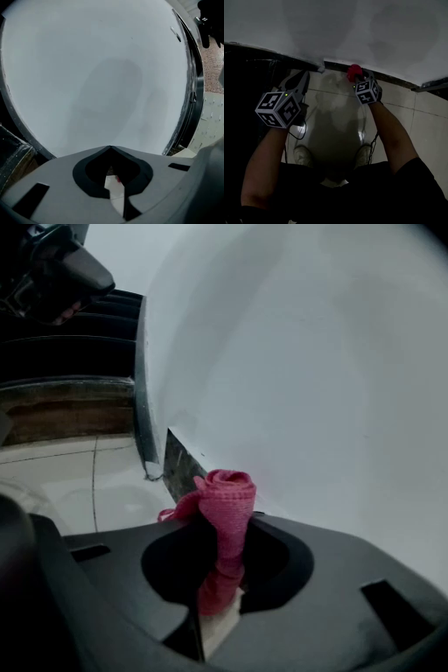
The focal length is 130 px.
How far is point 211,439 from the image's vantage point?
0.169 meters

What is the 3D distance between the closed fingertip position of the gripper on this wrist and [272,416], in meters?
0.090

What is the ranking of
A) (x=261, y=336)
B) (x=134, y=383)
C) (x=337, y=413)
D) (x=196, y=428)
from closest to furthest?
(x=337, y=413), (x=261, y=336), (x=196, y=428), (x=134, y=383)

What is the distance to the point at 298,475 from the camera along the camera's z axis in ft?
0.323

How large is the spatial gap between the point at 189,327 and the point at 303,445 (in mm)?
269

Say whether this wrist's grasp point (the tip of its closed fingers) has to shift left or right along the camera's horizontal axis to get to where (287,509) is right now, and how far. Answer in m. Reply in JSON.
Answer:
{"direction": "right", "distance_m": 0.059}

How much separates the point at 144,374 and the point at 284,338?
41.4 centimetres

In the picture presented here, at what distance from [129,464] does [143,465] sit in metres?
0.040

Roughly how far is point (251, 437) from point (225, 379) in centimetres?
7.5

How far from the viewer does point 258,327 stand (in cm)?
10.4

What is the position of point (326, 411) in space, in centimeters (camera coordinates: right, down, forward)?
(7.5, -2.6, 8.0)

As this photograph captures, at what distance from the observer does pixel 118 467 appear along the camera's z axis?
26.1 centimetres

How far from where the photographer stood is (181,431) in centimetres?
21.9

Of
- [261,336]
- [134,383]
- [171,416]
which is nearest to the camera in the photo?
[261,336]

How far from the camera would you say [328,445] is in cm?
8.1

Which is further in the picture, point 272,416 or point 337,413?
point 272,416

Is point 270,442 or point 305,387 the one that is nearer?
point 305,387

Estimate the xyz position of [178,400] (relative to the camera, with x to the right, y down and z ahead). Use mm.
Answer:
(-80, -84, 220)

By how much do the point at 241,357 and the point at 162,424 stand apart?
22.5cm

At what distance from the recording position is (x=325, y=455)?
0.083m

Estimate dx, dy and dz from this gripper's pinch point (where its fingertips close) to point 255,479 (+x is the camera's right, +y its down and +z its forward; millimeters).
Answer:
(33, -18, 20)

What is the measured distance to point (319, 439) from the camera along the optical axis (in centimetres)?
8.5

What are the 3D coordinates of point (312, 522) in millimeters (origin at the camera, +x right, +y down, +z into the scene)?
(75, 65, 92)

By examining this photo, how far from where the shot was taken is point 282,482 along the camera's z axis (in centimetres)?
10.9

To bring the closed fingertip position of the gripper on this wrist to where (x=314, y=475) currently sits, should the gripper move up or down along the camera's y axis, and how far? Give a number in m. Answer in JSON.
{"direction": "up", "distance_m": 0.028}

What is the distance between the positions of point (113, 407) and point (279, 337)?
0.455 metres

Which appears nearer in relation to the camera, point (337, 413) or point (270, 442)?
point (337, 413)
